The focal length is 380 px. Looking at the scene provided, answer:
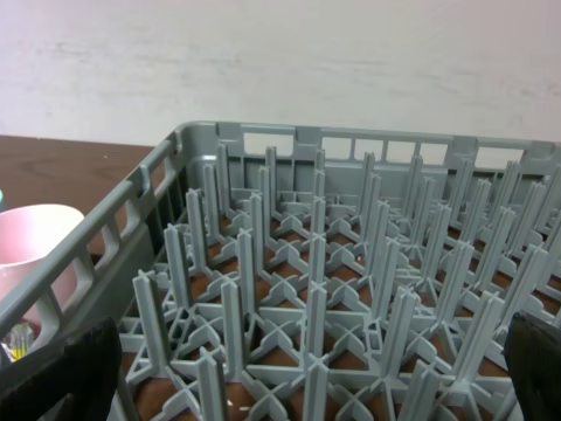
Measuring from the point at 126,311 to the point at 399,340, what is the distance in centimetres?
20.9

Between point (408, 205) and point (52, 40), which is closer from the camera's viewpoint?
point (408, 205)

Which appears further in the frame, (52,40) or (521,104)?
(52,40)

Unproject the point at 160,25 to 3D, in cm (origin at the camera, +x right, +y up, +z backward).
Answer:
(-17.0, 26.4, -55.3)

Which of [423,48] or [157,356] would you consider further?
[423,48]

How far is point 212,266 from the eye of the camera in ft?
1.21

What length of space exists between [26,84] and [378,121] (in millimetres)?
557

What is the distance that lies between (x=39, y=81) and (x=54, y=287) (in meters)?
0.49

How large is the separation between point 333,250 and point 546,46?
0.42 metres

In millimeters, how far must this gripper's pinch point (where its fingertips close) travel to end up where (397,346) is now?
169

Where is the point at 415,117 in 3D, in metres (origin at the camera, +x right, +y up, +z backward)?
(0.205, 0.141, -0.558)

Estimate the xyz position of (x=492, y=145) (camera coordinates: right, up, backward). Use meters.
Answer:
(0.251, 0.077, -0.428)

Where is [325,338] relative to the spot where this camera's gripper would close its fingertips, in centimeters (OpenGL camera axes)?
(2.7, -6.5, -19.8)

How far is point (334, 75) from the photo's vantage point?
547 mm

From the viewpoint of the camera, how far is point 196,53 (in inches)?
22.19

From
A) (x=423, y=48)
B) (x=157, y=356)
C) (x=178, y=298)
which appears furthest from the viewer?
(x=423, y=48)

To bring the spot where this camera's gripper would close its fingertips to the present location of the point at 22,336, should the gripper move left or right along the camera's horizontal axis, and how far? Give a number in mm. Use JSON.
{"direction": "left", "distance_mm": 155}

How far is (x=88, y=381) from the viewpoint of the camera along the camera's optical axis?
8.5 centimetres

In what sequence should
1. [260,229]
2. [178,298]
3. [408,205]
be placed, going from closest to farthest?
[178,298] → [260,229] → [408,205]

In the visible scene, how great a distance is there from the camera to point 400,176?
455 mm

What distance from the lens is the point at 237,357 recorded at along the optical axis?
0.26 meters

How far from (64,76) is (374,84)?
18.75 inches

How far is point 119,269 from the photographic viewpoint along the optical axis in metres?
0.30

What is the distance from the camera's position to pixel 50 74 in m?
0.61

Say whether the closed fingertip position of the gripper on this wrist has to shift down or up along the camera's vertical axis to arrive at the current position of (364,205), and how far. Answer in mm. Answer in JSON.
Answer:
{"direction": "up", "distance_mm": 40}

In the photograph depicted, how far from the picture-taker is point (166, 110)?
0.61 meters

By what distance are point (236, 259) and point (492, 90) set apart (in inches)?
17.22
